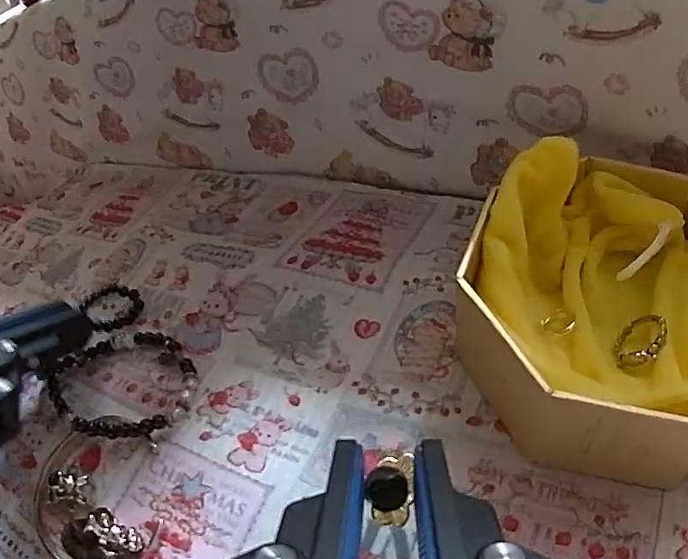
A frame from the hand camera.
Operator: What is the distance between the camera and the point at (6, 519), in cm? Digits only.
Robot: 16.3
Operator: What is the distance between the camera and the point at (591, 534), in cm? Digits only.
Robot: 12.9
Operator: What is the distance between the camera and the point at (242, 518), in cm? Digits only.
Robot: 15.6
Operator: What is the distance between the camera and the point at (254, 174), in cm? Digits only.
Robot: 31.6
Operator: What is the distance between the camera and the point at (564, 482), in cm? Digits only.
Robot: 14.4
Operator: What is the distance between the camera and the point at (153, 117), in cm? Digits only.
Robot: 31.7
